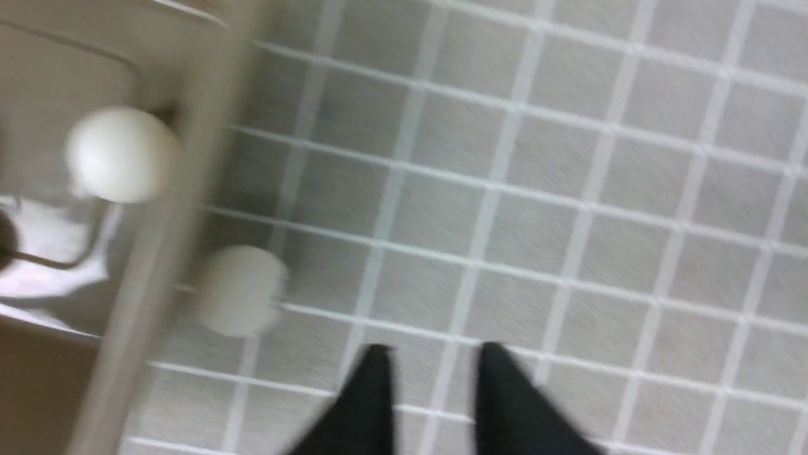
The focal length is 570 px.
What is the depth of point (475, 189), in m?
0.282
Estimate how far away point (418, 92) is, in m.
0.276
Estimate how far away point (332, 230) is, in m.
0.278
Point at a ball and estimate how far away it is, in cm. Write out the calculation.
Location: (122, 143)
Opposite edges: (105, 199), (135, 109)
Span in the image = √((135 − 105)² + (199 − 109)²) = 95 px
True span ≈ 3.8 cm
Depth = focal length × true span ÷ span in the image = 570 × 3.8 ÷ 95 = 22.8 cm
